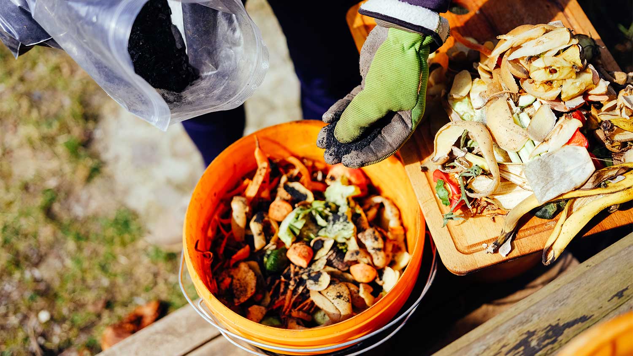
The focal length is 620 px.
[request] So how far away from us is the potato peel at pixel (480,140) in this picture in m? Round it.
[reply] 0.64
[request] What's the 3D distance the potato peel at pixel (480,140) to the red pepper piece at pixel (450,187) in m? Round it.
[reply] 0.07
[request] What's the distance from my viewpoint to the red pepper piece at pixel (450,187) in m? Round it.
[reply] 0.68
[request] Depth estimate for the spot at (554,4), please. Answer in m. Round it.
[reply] 0.80
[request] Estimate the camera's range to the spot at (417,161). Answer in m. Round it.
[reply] 0.74
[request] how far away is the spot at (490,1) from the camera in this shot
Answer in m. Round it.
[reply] 0.82
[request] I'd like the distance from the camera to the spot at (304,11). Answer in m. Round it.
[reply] 0.83
